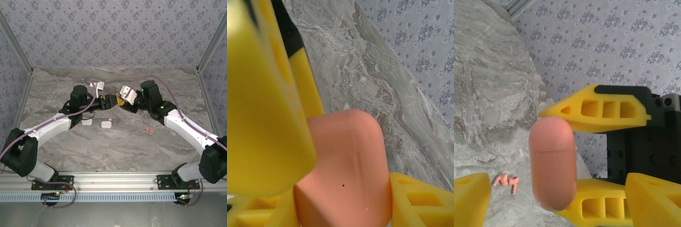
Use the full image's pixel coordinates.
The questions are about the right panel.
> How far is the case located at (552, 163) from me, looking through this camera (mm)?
Approximately 77 mm.
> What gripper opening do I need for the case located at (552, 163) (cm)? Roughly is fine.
Probably around 2 cm.
